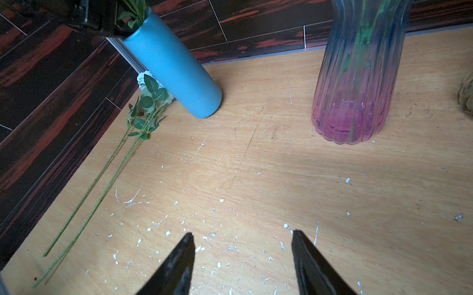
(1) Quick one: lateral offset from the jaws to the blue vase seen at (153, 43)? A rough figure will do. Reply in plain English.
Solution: I need to move sideways to line up with the blue vase seen at (153, 43), and the move is 0.15 m left.
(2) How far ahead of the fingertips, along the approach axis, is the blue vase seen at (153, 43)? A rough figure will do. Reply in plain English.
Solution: The forward distance from the fingertips along the gripper's pointing direction to the blue vase seen at (153, 43) is 0.27 m.
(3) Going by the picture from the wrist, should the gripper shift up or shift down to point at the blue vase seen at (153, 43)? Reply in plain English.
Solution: From the wrist cam's viewpoint, getting the tool on the blue vase seen at (153, 43) means going up.
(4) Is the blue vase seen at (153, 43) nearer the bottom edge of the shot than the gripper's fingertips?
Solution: No.
